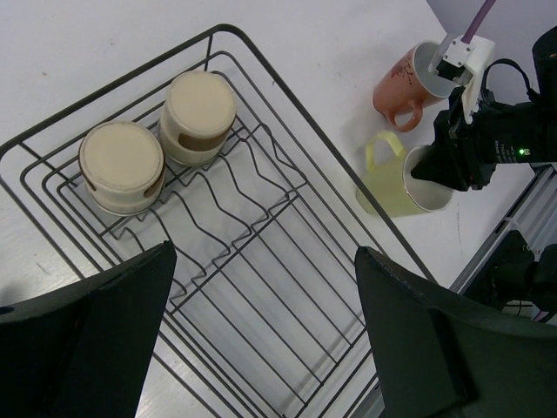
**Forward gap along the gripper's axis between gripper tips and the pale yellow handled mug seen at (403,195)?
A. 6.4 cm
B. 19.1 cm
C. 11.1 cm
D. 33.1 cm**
B

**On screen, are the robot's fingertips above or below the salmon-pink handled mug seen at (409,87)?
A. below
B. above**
A

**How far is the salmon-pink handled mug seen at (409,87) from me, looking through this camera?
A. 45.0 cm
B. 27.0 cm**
A

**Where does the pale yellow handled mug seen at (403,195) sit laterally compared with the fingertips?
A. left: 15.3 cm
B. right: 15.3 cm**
B

